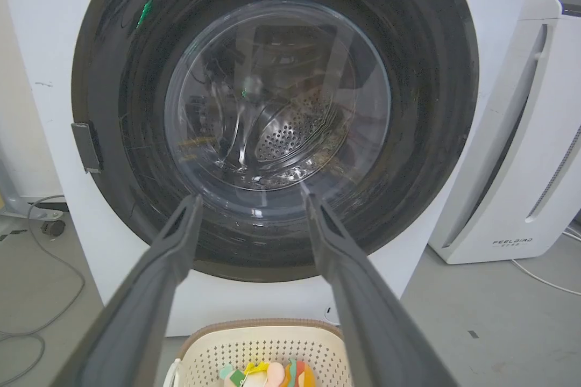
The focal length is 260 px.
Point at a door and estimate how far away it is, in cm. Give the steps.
Pixel: (428, 135)
Opposite edges: (92, 141), (465, 141)
Span in pixels = 465 - 92 = 373 px
Actual span ~ 46.4 cm
Depth = focal length * actual span / span in pixels = 260 * 46.4 / 373 = 32.3 cm
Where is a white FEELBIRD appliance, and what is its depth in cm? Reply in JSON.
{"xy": [536, 160], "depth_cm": 59.5}
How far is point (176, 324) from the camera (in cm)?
52.6
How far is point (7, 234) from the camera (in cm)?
87.0
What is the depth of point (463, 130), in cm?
32.4
